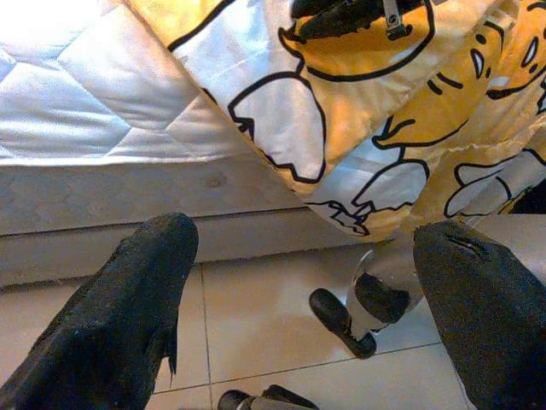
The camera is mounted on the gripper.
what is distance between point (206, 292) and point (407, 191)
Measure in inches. 20.4 in
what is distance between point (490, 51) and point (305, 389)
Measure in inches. 27.9 in
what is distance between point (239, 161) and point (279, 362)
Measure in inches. 19.6 in
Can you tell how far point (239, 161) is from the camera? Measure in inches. 18.3 in
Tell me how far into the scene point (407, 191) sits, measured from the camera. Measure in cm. 47.5 cm
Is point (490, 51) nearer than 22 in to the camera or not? Yes
